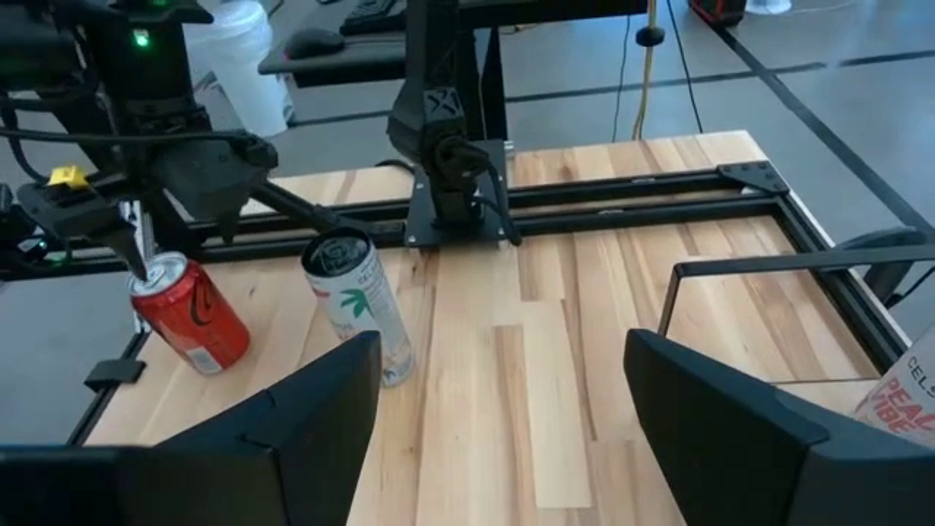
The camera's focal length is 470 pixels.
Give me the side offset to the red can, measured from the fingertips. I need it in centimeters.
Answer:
27.0 cm left
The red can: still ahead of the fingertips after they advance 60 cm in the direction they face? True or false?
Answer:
false
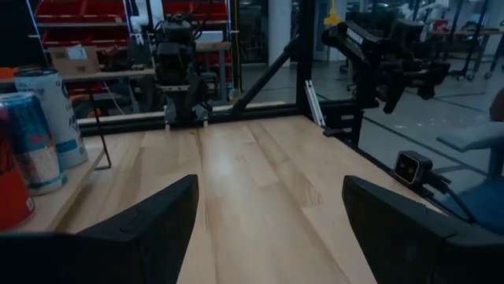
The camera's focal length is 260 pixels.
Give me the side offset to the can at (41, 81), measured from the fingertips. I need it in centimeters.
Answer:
31.9 cm left
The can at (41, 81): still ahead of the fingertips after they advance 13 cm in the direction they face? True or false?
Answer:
true
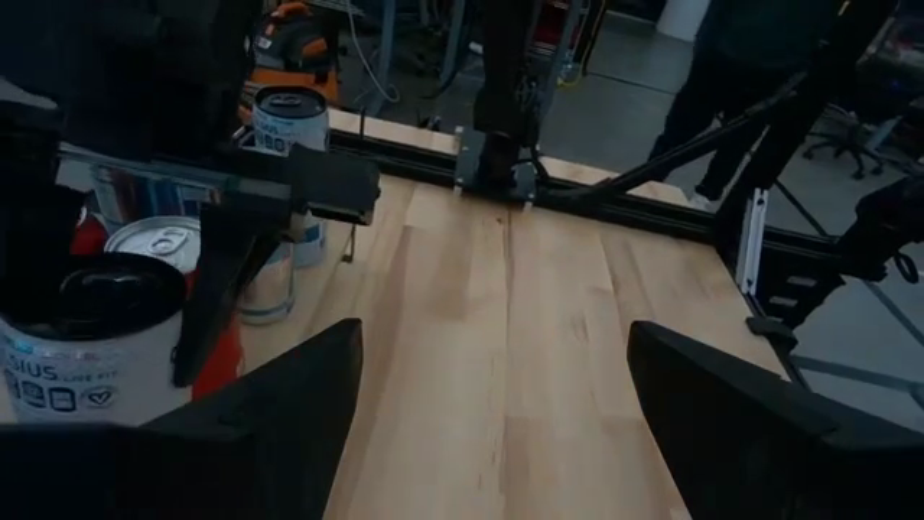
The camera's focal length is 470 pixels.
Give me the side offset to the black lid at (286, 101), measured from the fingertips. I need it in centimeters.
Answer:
14.8 cm left
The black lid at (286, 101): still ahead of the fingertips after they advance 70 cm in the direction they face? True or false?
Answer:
false
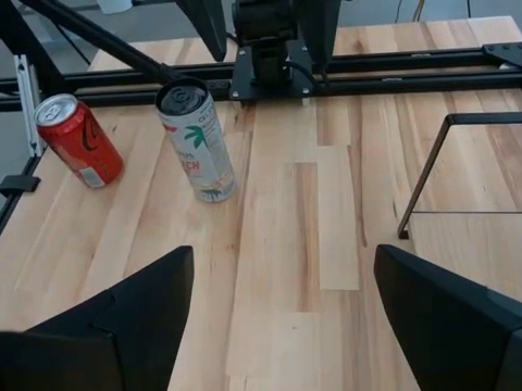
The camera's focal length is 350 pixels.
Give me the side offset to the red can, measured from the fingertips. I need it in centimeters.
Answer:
23.6 cm left
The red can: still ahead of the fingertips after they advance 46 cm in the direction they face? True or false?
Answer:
false
